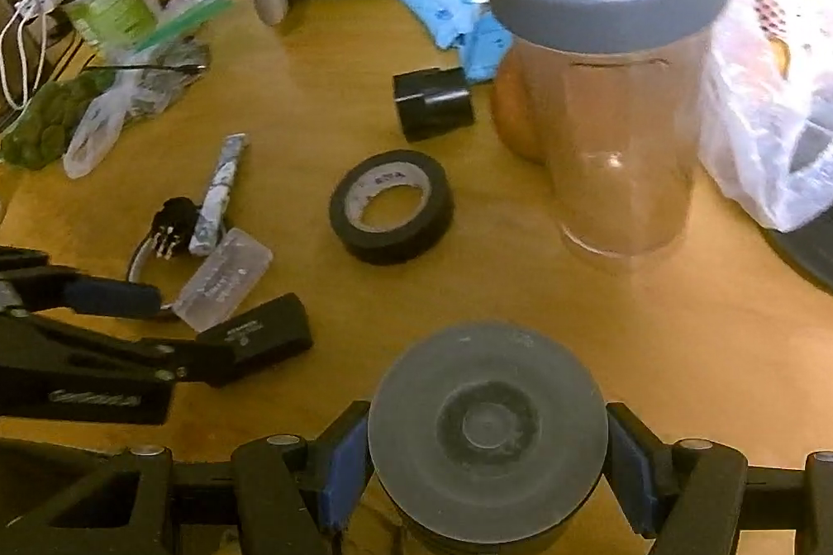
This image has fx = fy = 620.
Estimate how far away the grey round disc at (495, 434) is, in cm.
13.0
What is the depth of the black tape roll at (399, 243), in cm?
36.0
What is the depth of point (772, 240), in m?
0.310
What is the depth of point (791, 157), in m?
0.263
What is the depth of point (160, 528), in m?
0.064
